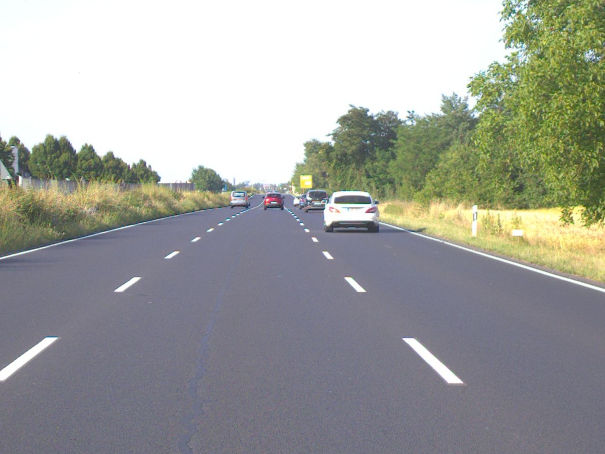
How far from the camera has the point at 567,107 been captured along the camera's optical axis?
40.3 metres

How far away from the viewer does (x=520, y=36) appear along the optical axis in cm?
4253

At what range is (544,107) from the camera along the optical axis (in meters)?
41.1

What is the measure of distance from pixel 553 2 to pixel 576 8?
66 centimetres

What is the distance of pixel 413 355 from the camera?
1536 cm

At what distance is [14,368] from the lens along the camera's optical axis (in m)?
14.0

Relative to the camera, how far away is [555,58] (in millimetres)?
40566

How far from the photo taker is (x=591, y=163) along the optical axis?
134 feet

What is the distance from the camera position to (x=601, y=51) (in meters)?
39.8

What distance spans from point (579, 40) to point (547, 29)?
2.87 metres

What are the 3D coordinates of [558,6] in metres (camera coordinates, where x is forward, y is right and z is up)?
(42.58, 6.31, 5.40)

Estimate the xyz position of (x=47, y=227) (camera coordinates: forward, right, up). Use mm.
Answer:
(47503, -7055, -18)

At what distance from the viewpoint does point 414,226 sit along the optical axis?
6450 centimetres

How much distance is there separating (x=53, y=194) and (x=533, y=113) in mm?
16478

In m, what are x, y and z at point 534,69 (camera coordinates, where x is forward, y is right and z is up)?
(43.05, 5.79, 3.92)
